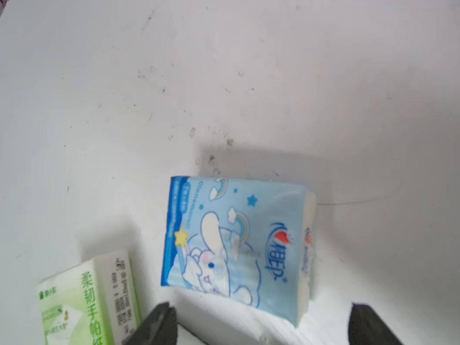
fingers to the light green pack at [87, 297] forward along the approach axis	48 mm
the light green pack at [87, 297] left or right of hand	Left
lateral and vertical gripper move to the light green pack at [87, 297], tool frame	Left by 93 mm, down by 51 mm
